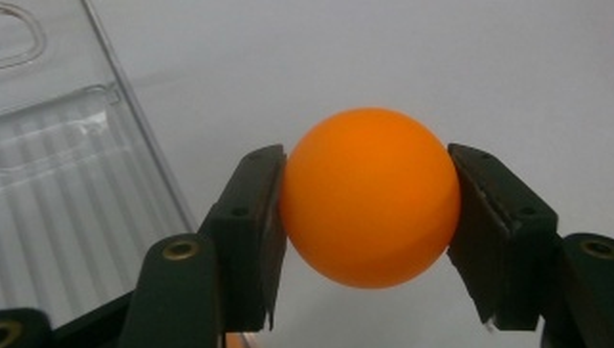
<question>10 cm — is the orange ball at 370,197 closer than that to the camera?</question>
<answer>yes</answer>
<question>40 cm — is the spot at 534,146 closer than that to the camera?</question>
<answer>yes</answer>
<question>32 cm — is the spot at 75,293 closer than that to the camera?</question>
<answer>yes</answer>
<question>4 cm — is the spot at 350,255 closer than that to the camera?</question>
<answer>no</answer>
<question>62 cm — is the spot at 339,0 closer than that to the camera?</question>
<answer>yes</answer>
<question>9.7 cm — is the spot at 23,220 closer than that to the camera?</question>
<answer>no</answer>
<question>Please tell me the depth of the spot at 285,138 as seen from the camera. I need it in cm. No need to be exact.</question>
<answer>23 cm</answer>
